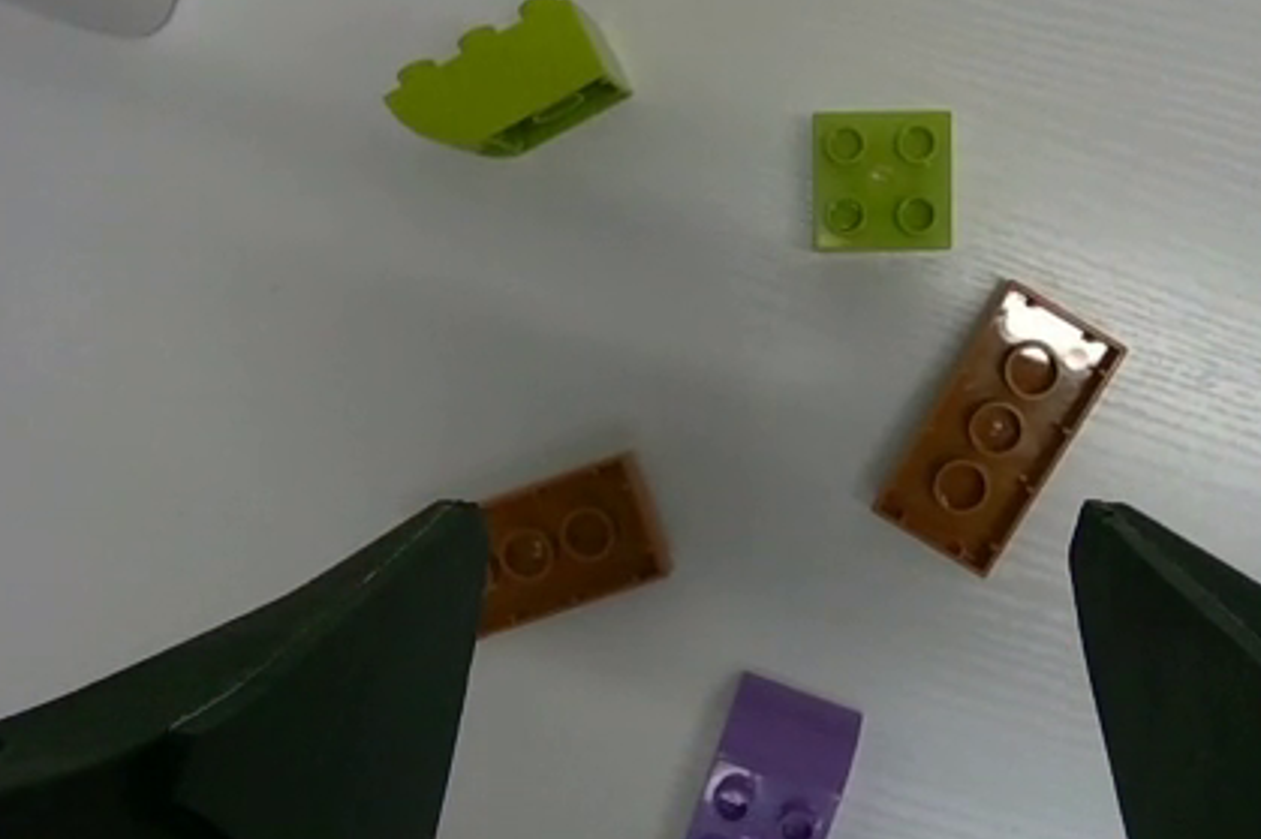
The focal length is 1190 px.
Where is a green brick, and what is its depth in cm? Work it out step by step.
Position in the image: (880, 160)
Edges: (883, 112), (883, 251)
Size in the image = 251 − 112 = 139 px
True size ≈ 3.1 cm
Distance = focal length × true size / size in the image = 1190 × 3.1 / 139 = 26.5 cm
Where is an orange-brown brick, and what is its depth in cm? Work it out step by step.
Position in the image: (1033, 371)
Edges: (931, 545), (1067, 311)
Size in the image = √((1067 − 931)² + (545 − 311)²) = 271 px
True size ≈ 6.3 cm
Distance = focal length × true size / size in the image = 1190 × 6.3 / 271 = 27.7 cm
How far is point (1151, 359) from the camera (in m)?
0.284
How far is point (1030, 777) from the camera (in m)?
0.292
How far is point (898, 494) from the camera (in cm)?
28.1
